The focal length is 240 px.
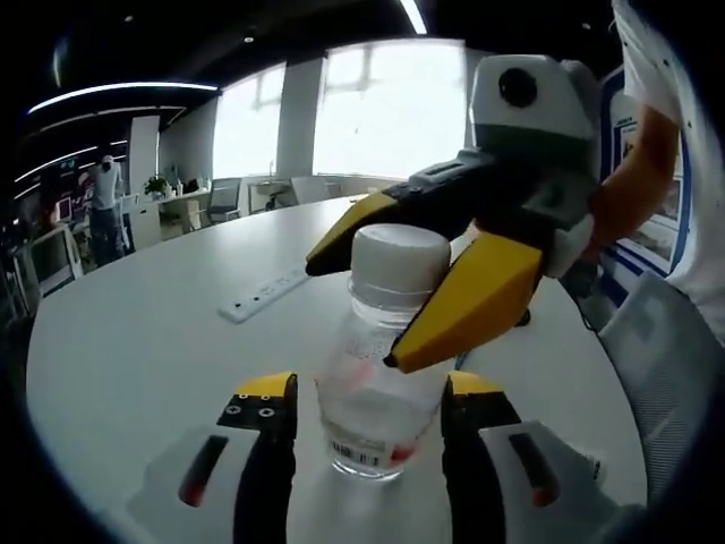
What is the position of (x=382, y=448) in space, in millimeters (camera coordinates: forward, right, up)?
(84, 6, -79)

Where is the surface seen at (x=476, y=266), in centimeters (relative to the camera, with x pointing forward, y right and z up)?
(6.3, 3.0, 0.1)

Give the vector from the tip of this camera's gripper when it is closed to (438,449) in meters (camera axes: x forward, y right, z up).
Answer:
(0.030, 0.062, -0.102)

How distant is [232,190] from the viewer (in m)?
2.209

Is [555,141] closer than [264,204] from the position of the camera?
Yes

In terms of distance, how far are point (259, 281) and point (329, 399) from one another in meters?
0.375

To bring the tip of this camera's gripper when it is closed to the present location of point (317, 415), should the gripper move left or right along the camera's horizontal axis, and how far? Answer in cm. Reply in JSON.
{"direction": "left", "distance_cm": 4.4}

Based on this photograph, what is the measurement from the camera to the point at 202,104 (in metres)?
3.072

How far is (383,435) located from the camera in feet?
0.266

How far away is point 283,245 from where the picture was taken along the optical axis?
610mm

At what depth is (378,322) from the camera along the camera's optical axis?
0.075 meters

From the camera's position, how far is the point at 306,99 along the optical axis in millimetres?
2483

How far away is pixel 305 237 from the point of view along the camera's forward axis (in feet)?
2.244

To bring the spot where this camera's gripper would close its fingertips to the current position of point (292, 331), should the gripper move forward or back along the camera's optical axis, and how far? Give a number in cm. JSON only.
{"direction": "forward", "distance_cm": 16.8}

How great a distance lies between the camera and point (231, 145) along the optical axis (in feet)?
10.370

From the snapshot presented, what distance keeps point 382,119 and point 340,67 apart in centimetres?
103.6

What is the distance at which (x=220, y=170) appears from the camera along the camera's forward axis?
11.161 feet

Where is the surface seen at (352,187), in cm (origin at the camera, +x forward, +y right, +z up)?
(270.0, -19.8, 97.1)

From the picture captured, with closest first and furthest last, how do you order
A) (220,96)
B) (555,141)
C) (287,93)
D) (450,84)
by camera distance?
(555,141) < (450,84) < (287,93) < (220,96)

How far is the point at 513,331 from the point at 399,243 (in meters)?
0.348

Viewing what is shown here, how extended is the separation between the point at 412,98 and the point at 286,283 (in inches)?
103.69

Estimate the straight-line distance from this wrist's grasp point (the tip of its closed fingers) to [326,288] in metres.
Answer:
0.295

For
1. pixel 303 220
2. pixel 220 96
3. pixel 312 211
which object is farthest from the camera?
pixel 220 96

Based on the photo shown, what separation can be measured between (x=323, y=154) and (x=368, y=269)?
3084 mm

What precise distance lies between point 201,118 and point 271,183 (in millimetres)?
2874

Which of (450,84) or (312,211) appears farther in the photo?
(450,84)

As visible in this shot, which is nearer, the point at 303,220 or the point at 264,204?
the point at 303,220
